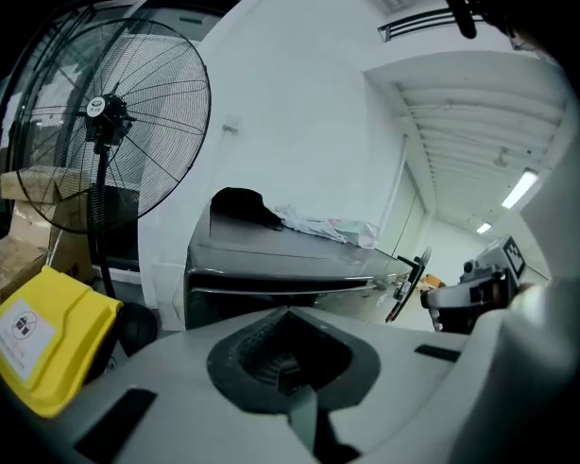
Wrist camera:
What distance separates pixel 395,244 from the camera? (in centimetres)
254.2 centimetres
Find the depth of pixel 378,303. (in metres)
0.227 metres
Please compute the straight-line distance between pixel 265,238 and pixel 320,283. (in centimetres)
10.4 centimetres
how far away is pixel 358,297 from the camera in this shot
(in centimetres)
16.6 centimetres
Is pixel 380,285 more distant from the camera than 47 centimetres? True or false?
false
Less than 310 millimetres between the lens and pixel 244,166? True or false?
false
